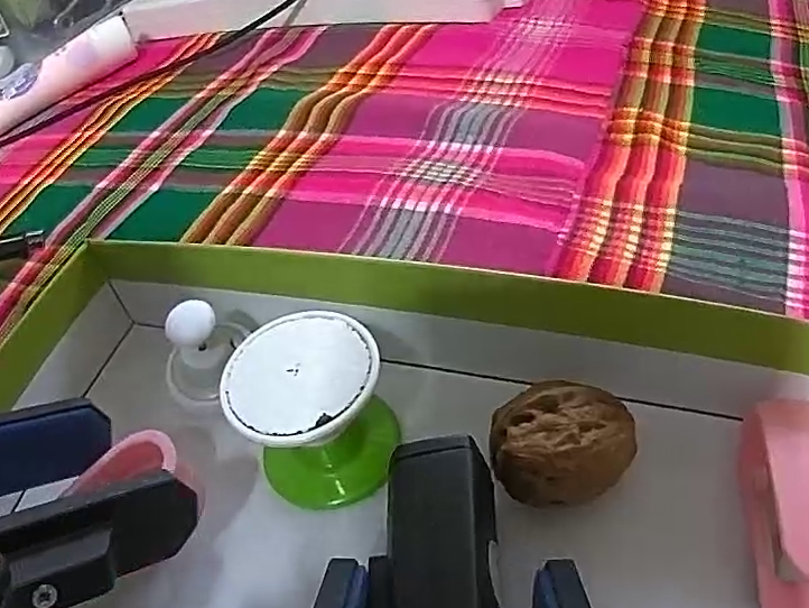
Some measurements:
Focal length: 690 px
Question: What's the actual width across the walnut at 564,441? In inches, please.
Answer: approximately 1 in

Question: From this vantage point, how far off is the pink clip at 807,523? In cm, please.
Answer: approximately 11 cm

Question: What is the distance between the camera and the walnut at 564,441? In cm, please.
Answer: approximately 13 cm

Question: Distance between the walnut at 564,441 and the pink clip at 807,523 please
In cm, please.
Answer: approximately 5 cm

